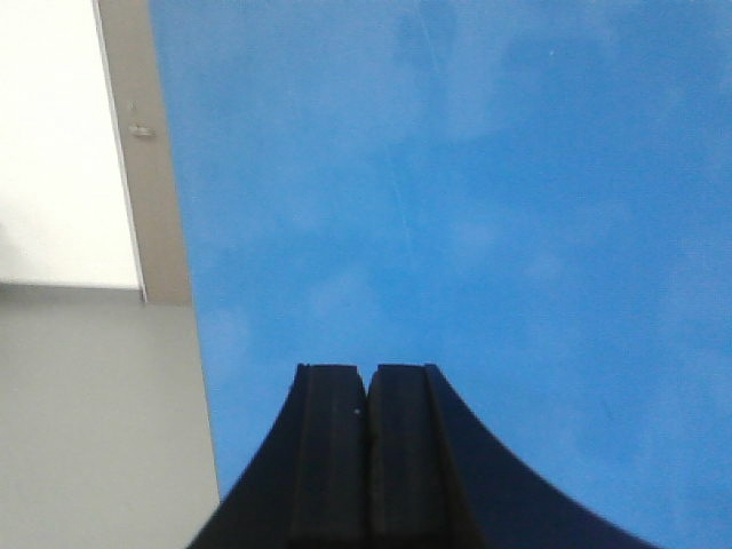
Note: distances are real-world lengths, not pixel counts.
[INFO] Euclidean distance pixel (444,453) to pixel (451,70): 22.0 cm
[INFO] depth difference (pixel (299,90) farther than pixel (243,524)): 20.6 cm
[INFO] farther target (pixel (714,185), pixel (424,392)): pixel (714,185)
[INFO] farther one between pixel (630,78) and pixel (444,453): pixel (630,78)
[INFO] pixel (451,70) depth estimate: 26.9 cm
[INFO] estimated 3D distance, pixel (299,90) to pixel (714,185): 19.7 cm
